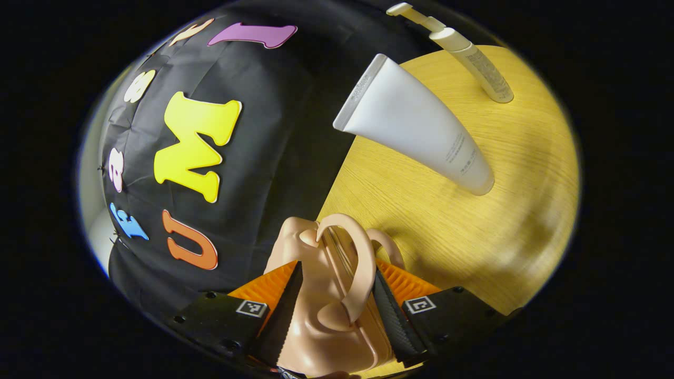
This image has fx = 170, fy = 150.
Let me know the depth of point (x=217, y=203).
I'd estimate 435 millimeters.
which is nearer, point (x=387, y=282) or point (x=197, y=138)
Closer: point (x=387, y=282)
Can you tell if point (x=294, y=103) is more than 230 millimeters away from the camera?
yes
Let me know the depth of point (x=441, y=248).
I'd say 163 millimeters.
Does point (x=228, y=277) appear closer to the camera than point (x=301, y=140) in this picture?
no
